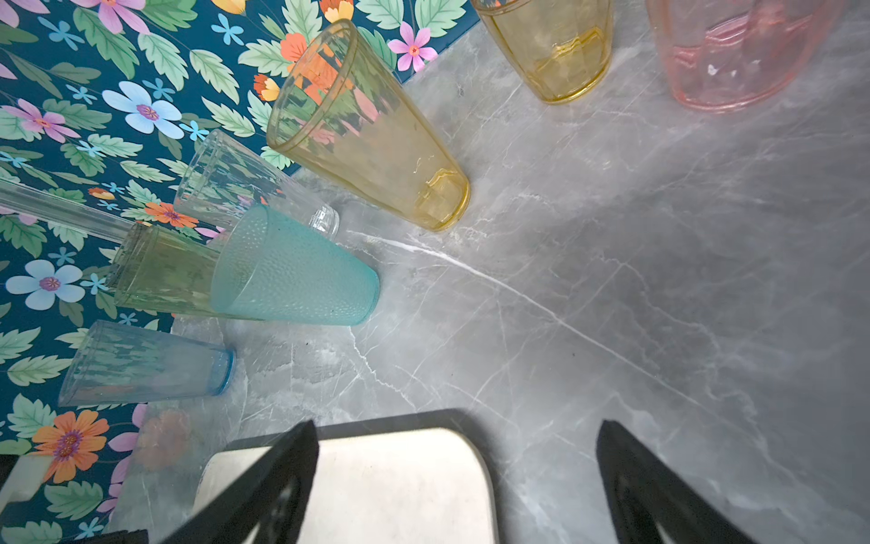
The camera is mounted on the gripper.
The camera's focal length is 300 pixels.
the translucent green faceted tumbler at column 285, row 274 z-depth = 22 cm.
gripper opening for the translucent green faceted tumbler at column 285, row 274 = 7 cm.
